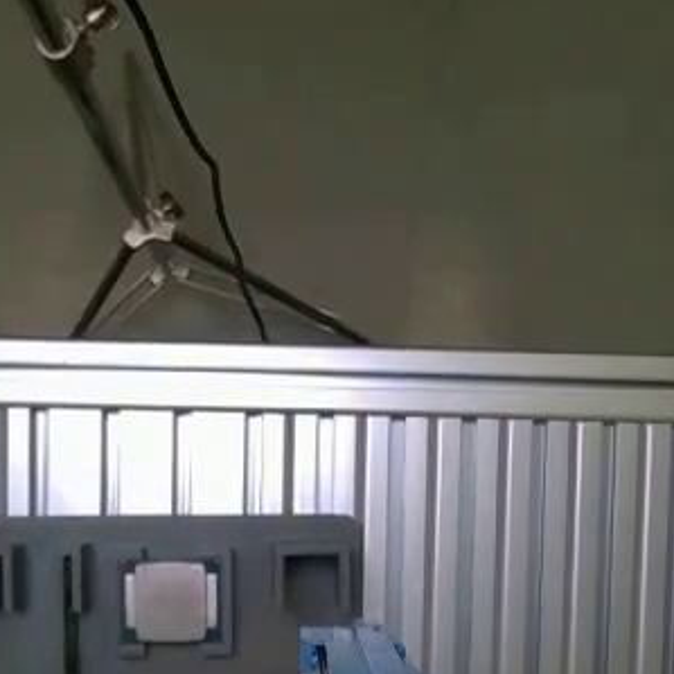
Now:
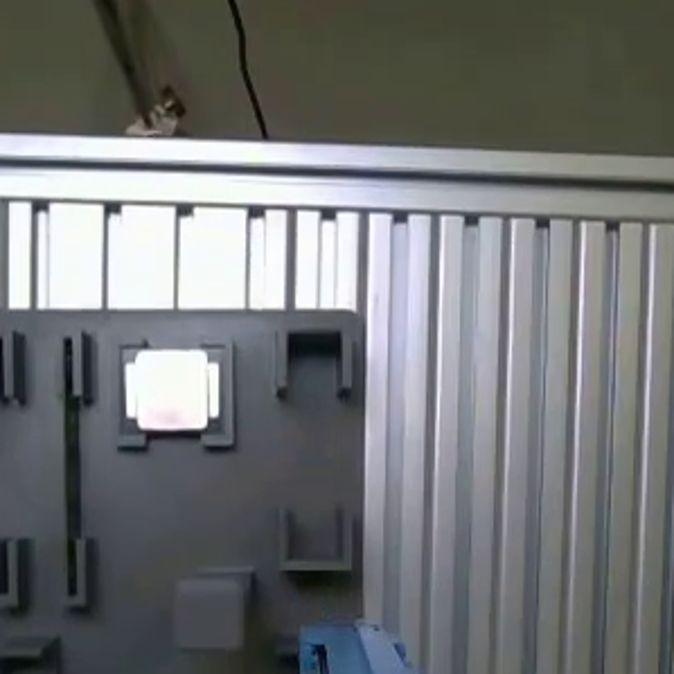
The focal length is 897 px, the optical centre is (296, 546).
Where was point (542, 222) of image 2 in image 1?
[539, 422]
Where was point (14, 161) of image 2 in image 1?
[10, 365]
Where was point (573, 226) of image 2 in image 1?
[570, 427]
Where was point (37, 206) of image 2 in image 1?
[35, 410]
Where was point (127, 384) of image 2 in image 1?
[126, 594]
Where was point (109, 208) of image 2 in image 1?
[107, 412]
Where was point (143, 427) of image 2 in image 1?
[141, 637]
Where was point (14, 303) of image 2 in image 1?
[13, 509]
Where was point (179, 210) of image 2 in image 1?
[176, 413]
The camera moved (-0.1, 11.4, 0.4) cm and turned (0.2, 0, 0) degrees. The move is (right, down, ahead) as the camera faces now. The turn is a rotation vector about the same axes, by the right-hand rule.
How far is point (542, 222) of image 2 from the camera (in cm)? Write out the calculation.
Same point in image 1: (539, 422)
Lens distortion: small
With the camera's turn undone = (539, 422) rotated by (-0.2, 0, 0) degrees = (539, 425)
Disparity in y = 425 - 222 = 203 px
Pixels from centre = 425 - 546 = -121 px
Depth = (focal length * move down - pixels from centre * move ahead) / disparity = (897 * 11.4 - (-121) * 0.4) / 203 = (10225.8 - (-48.4)) / 203 = 10274.2 / 203 = 50.6 cm
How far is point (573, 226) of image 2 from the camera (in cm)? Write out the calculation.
Same point in image 1: (570, 427)
Lens distortion: small
With the camera's turn undone = (570, 427) rotated by (-0.2, 0, 0) degrees = (570, 430)
Disparity in y = 430 - 226 = 204 px
Pixels from centre = 430 - 546 = -116 px
Depth = (focal length * move down - pixels from centre * move ahead) / disparity = (897 * 11.4 - (-116) * 0.4) / 204 = (10225.8 - (-46.4)) / 204 = 10272.2 / 204 = 50.4 cm
